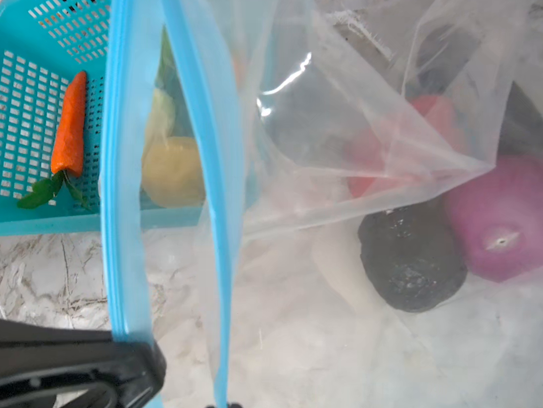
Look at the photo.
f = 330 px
- Quick one: depth of the orange carrot at [70, 128]? Measure in cm.
= 39.5
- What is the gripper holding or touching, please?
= The gripper is touching the blue-edged opening of a clear plastic bag.
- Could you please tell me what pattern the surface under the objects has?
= A marble-like pattern
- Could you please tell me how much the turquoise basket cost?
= I can't tell from the photo
- What's the as-the-crow-flies distance from the orange carrot at [70, 128] to the purple onion at [521, 216]? Measure in cm.
= 45.1
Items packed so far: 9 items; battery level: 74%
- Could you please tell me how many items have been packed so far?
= So far, 9 items have been packed.
